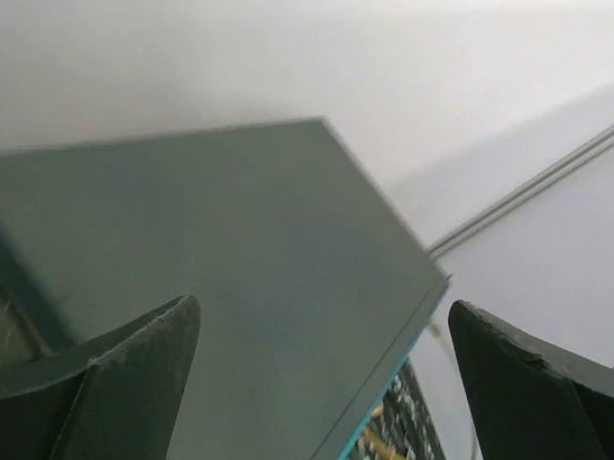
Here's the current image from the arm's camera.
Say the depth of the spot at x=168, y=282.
I'd estimate 29.5 centimetres.
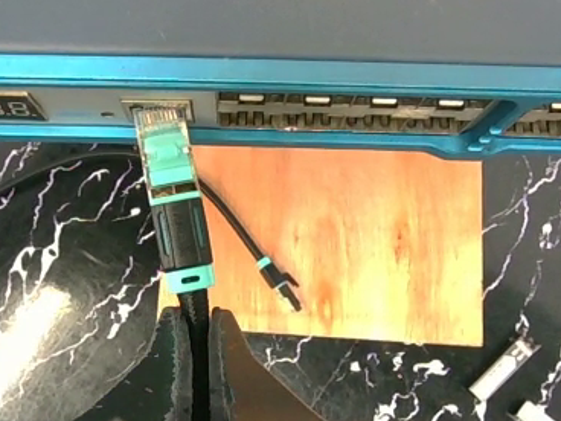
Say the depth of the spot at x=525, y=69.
I'd estimate 11.9 centimetres.
